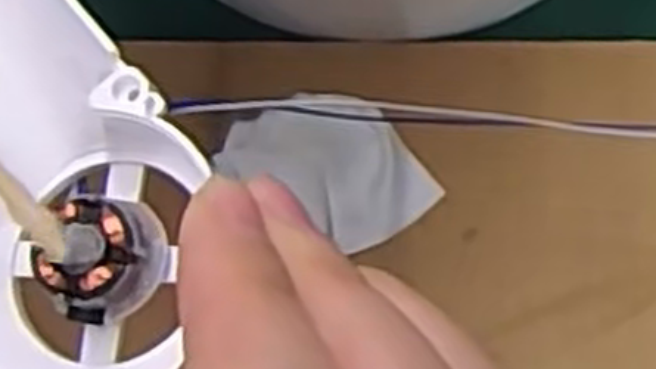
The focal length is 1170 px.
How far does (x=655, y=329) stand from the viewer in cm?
36.5

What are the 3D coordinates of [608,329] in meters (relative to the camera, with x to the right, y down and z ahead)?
(0.089, 0.046, 0.367)

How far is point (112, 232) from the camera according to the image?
16.0cm

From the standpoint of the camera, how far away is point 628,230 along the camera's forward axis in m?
0.374

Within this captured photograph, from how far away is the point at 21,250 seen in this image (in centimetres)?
17.3

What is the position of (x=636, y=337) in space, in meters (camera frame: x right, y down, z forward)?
(0.098, 0.049, 0.365)

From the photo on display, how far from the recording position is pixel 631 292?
369 mm

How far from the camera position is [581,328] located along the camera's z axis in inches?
14.47

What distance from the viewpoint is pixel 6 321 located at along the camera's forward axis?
17.0cm

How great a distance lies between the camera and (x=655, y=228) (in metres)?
0.373

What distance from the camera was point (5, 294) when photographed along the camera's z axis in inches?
6.74

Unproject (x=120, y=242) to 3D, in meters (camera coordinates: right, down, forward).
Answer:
(-0.027, 0.008, 0.159)
